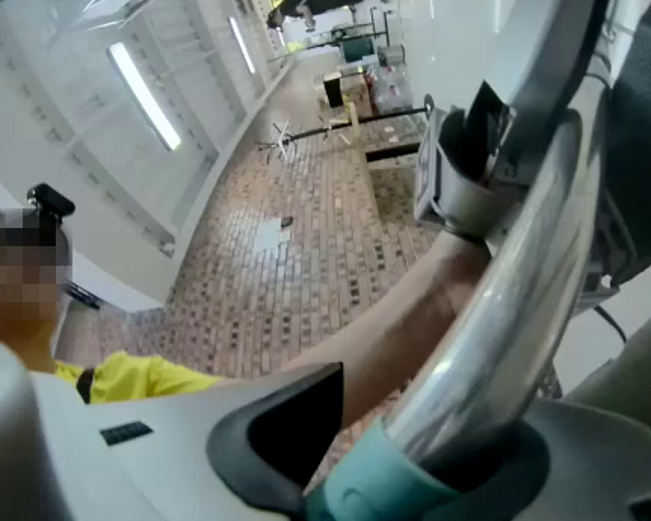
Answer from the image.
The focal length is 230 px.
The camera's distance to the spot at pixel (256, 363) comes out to 1.3 m.
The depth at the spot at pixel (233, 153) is 3.1 m.
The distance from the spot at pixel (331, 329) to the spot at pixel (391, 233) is 0.8 m.
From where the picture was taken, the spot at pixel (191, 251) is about 2.1 m away.
